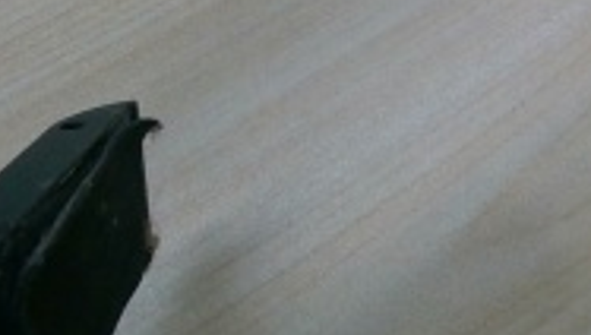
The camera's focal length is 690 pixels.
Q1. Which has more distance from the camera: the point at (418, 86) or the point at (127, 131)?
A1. the point at (418, 86)

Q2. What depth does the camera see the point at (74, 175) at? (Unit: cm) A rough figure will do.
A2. approximately 8 cm

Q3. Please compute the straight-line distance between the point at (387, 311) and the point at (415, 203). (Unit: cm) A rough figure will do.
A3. approximately 2 cm

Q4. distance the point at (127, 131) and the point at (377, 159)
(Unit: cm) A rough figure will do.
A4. approximately 5 cm

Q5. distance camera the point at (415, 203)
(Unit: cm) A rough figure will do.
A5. approximately 12 cm

